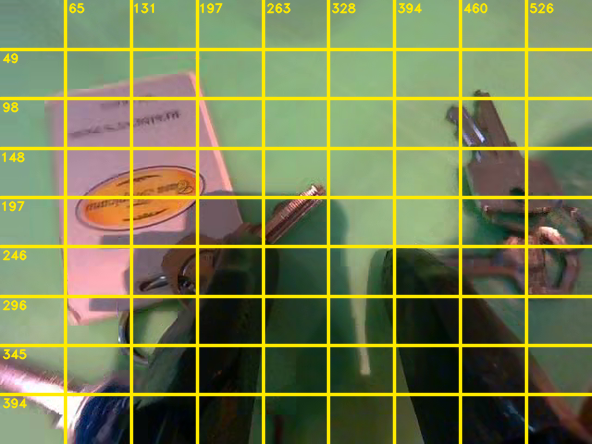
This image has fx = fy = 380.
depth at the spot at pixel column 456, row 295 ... 7 centimetres
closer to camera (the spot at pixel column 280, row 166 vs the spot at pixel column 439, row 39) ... the spot at pixel column 280, row 166
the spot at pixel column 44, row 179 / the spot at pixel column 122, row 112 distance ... 3 centimetres
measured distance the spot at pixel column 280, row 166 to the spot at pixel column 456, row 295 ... 7 centimetres
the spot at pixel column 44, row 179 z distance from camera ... 12 centimetres
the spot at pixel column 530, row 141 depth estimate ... 13 centimetres
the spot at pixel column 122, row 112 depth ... 13 centimetres
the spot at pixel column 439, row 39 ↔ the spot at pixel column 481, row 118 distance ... 4 centimetres
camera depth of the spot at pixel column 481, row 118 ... 13 centimetres
